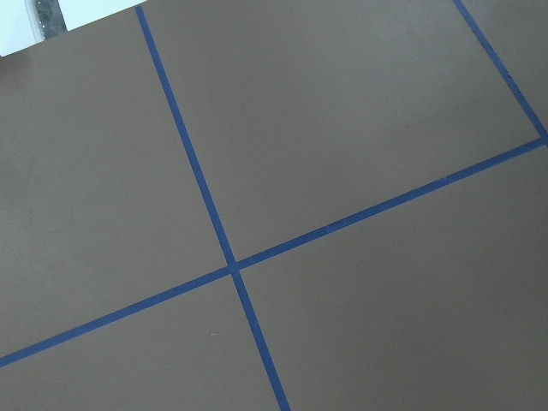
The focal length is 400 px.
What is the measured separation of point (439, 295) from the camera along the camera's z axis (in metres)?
0.43

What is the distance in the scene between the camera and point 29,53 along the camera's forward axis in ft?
1.82

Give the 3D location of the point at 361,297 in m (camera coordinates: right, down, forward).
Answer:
(0.095, 0.098, 0.435)

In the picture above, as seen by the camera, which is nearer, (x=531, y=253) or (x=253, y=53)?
(x=531, y=253)

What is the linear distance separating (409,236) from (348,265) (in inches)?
3.04

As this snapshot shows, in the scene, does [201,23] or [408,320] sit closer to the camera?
[408,320]

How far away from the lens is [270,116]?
19.72 inches

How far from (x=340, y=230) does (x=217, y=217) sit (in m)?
0.14

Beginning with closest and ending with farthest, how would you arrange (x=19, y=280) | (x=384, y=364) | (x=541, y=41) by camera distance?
(x=384, y=364) → (x=19, y=280) → (x=541, y=41)

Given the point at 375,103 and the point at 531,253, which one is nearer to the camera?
the point at 531,253

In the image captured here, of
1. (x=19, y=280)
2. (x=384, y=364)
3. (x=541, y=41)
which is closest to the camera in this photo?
(x=384, y=364)

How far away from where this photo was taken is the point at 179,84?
1.716 ft

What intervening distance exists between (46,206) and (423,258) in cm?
45.3

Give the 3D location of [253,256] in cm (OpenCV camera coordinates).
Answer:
(-2.5, 5.6, 45.6)

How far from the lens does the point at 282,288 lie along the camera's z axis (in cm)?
44.4

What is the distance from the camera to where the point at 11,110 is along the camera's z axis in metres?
0.53

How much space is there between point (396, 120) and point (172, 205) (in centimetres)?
29.2

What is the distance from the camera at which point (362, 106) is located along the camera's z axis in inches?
19.52

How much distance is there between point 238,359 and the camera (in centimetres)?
42.8

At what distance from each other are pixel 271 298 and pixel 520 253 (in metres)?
0.28

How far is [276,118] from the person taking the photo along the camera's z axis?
50.0 cm

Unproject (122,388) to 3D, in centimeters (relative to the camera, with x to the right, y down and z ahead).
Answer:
(-16.3, 19.5, 42.8)

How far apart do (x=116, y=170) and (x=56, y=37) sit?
0.764ft
